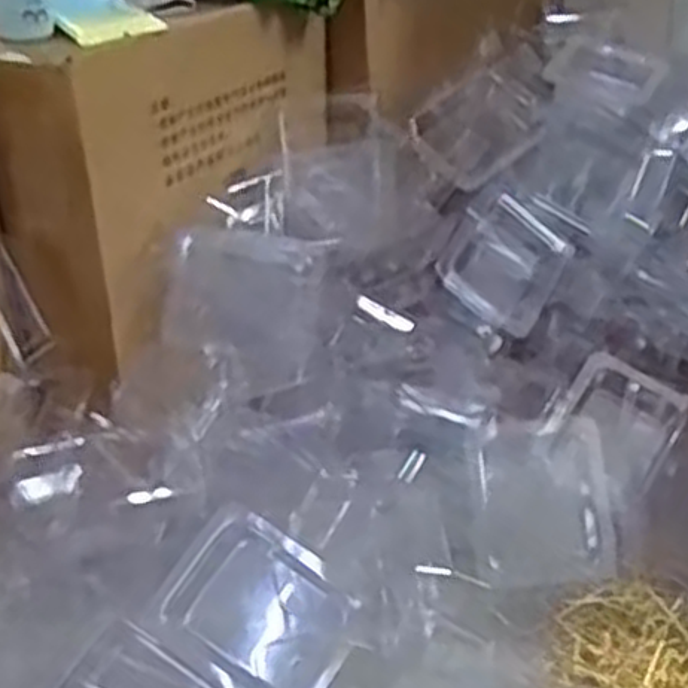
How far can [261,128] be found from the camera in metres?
0.768

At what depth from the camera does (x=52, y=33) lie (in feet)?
2.150

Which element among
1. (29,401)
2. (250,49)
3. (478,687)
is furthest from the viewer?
(250,49)

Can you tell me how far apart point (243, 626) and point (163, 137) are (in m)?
0.312

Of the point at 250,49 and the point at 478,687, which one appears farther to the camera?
the point at 250,49

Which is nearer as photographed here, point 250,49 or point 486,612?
point 486,612

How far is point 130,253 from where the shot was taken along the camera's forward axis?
0.672 m

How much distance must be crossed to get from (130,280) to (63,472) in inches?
5.01

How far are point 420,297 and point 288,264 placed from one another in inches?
4.11

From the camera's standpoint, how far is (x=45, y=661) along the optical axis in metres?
0.557

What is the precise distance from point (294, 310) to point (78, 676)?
251 millimetres

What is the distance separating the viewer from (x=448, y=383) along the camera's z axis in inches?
27.75

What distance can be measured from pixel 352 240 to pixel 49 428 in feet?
0.815

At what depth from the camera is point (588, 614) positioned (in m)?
0.557

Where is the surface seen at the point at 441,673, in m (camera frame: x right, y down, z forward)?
(0.050, 0.171, 0.543)

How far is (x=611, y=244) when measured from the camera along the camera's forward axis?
738mm

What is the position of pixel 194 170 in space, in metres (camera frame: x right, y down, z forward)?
(-0.097, -0.112, 0.713)

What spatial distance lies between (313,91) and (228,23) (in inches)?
4.34

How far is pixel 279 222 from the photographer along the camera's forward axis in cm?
72.9

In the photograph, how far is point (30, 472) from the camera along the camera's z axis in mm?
627

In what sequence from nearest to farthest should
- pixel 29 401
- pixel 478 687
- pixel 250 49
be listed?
pixel 478 687
pixel 29 401
pixel 250 49

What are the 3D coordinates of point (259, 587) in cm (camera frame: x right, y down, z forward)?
(-4.2, 12.1, 52.5)
